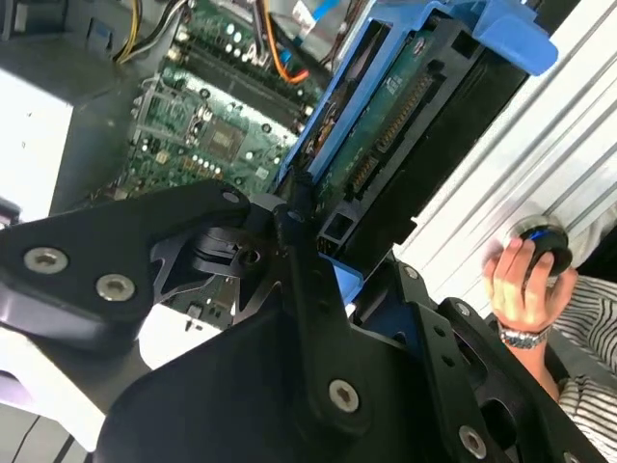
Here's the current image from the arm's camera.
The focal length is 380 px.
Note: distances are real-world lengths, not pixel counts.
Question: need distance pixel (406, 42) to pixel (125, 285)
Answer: ~10.2cm

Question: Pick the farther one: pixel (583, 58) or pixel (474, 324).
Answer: pixel (583, 58)

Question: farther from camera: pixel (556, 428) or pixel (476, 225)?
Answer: pixel (476, 225)

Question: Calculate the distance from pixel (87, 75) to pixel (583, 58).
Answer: ~48.2cm

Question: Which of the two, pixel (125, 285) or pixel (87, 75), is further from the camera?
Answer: pixel (87, 75)

